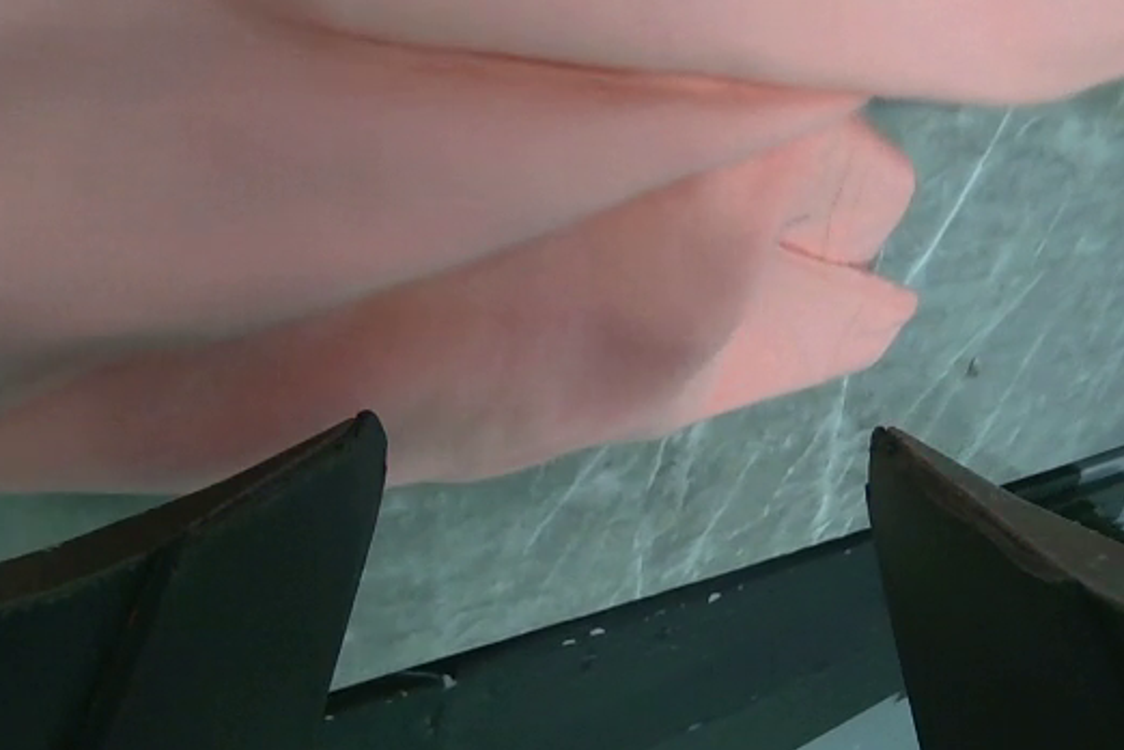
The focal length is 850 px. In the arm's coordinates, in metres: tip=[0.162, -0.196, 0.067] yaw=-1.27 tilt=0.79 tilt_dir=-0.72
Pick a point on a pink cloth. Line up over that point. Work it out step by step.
Pink cloth: pixel (451, 126)
Going straight down, the gripper lands at: (464, 324)
Offset right in the picture ≈ 0.000 m
Offset up in the picture ≈ 0.045 m
Picture right, in the arm's axes = (cos(yaw), sin(yaw)) = (cos(-1.27), sin(-1.27)) = (0.296, -0.955)
Picture up, in the arm's axes = (-sin(yaw), cos(yaw)) = (0.955, 0.296)
Move = offset right × picture right + offset up × picture up = 0.000 × (0.296, -0.955) + 0.045 × (0.955, 0.296) = (0.043, 0.013) m
Goal = tip + move = (0.162, -0.196) + (0.043, 0.013) = (0.205, -0.183) m
Length of the move = √(0.043² + 0.013²) = 0.045 m
Lined up before the move (within 0.02 m)? 0.045 ≥ 0.02, so no
